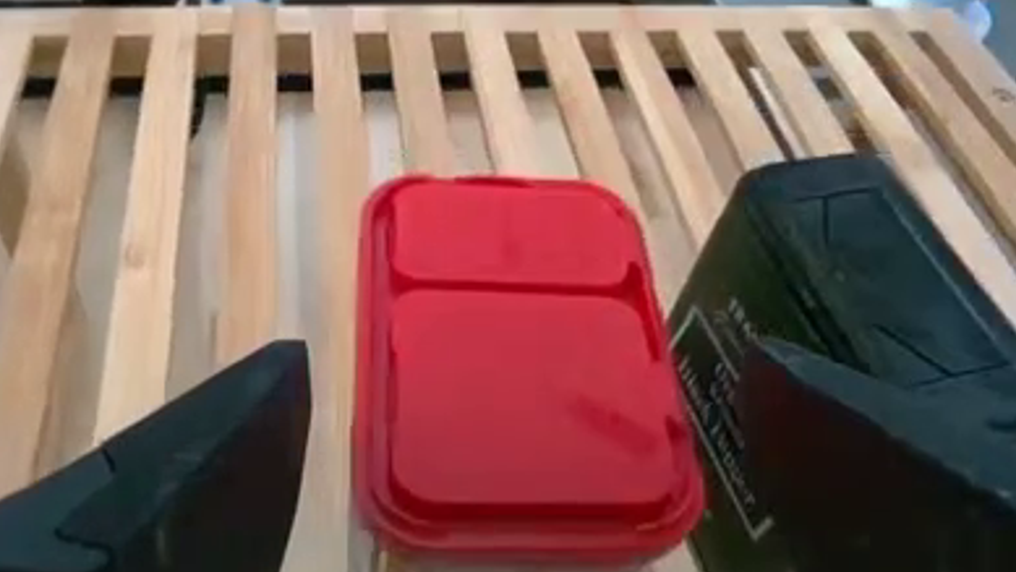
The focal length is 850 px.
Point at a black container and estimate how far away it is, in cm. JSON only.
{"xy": [902, 280], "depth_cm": 13.4}
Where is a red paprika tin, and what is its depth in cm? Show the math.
Location: (518, 421)
Endpoints: (351, 430), (693, 441)
Size in the image = sqrt((693 - 351)^2 + (441 - 430)^2) = 342 px
Real size: about 4.6 cm
Distance from the camera = focal length * real size / size in the image = 850 * 4.6 / 342 = 11.4 cm
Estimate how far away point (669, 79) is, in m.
0.314
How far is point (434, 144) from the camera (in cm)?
26.6
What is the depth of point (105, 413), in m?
0.197
